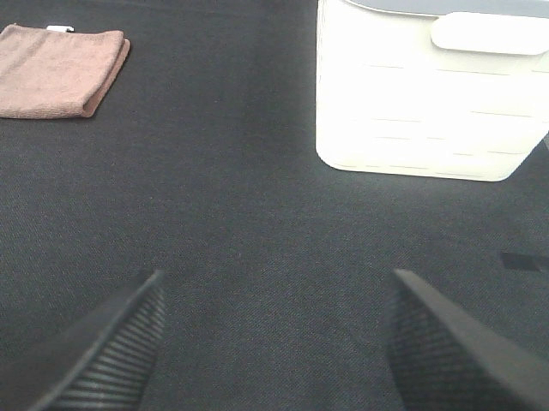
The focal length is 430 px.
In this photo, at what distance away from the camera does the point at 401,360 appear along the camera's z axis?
0.108 metres

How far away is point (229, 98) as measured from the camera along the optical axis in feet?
1.736

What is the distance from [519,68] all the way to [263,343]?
0.297 metres

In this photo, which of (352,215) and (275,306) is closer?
(275,306)

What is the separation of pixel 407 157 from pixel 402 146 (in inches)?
0.77

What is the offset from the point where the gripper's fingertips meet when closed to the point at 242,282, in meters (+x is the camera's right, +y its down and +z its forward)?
(-0.029, 0.049, 0.258)

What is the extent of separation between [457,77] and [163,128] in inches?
12.23

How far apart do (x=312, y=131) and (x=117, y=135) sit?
22.0cm

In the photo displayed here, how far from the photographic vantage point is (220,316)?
35.9cm

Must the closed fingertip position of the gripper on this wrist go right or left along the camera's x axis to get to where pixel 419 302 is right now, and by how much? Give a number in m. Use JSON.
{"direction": "right", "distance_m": 0.032}

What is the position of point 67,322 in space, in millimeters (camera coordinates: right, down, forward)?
(-168, 107, 350)

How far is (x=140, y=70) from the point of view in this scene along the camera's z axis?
556 millimetres

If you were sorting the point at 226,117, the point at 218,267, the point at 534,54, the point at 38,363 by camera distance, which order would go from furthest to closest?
the point at 226,117
the point at 218,267
the point at 534,54
the point at 38,363

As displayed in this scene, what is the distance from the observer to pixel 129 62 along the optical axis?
0.565m

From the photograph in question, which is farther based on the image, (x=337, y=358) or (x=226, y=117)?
(x=226, y=117)

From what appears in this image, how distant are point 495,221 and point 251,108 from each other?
29.4cm

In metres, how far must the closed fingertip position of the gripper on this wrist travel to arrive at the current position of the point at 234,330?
0.248

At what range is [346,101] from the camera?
0.385 metres

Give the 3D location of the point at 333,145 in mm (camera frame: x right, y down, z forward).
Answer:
(60, -46, 440)

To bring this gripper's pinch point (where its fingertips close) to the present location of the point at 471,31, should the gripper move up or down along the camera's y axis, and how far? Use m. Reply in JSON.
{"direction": "up", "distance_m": 0.146}

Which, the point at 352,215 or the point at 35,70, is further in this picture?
the point at 35,70

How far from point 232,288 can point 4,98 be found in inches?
14.05

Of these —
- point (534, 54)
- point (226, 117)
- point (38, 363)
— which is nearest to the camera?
point (38, 363)

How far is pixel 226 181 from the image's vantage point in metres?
0.448

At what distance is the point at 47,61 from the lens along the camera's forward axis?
0.546m

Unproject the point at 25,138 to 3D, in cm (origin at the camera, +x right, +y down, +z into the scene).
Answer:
(-27.3, -5.8, 47.4)

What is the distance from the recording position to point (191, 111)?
0.512 m
